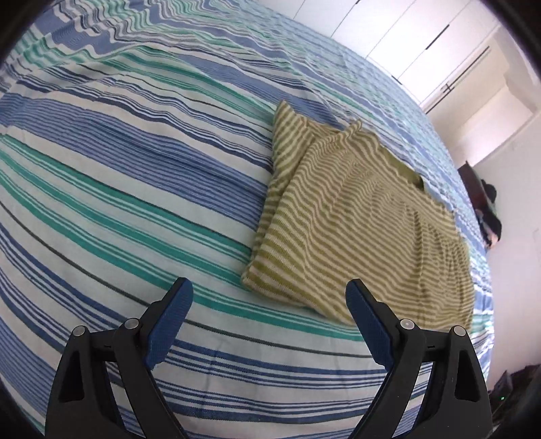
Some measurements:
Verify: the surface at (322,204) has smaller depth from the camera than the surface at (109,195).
No.
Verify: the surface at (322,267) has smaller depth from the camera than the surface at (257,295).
No.
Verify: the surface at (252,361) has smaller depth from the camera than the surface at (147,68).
Yes.
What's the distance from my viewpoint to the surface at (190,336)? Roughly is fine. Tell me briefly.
11 centimeters, roughly.
